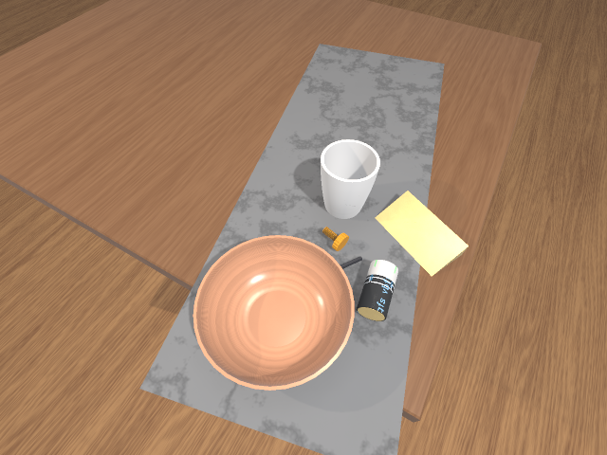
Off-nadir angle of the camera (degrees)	34
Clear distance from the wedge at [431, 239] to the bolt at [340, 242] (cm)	6
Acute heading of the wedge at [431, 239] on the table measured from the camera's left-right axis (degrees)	56
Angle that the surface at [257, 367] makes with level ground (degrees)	39
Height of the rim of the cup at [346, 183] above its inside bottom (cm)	8
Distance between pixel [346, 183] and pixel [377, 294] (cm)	13
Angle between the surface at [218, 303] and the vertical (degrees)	43
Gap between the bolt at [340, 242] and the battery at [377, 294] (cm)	4
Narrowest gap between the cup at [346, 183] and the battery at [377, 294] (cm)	7
